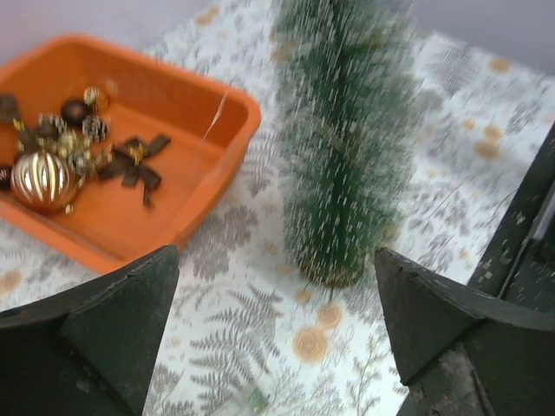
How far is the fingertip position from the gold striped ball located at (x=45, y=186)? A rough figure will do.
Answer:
413 millimeters
